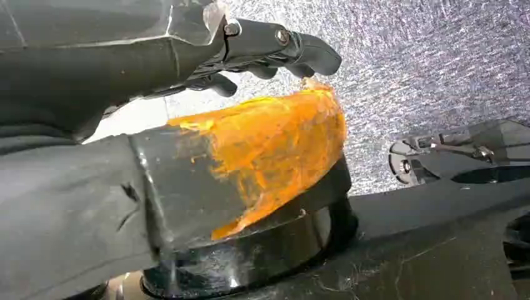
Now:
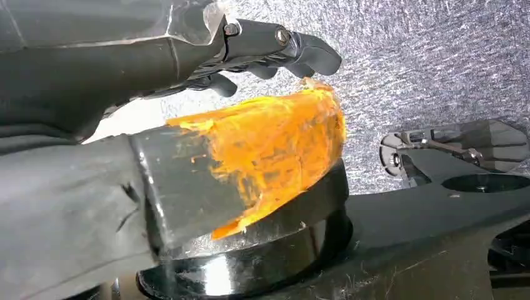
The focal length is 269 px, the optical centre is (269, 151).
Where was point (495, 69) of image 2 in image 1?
[500, 68]
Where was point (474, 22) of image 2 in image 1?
[472, 25]
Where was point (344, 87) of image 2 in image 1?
[348, 98]
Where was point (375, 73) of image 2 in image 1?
[378, 82]
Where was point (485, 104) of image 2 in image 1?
[493, 104]
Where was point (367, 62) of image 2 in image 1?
[369, 71]
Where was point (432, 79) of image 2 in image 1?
[436, 84]
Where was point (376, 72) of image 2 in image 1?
[379, 81]
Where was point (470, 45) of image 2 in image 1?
[471, 48]
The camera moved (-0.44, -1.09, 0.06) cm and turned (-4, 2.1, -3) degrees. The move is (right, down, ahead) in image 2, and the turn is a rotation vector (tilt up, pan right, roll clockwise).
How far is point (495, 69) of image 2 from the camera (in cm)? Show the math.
Match in image 1: (500, 68)
Lens distortion: small
Corrected for the turn = (500, 68) rotated by (4, -2.1, 3) degrees = (493, 62)
Disparity in y = 62 - 69 = -7 px, too small to triangulate
Depth by eye ≈ 48.2 cm
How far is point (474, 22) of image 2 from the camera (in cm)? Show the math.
Match in image 1: (472, 25)
Lens distortion: small
Corrected for the turn = (472, 25) rotated by (4, -2.1, 3) degrees = (470, 16)
Disparity in y = 16 - 22 = -6 px, too small to triangulate
Depth by eye ≈ 48.9 cm
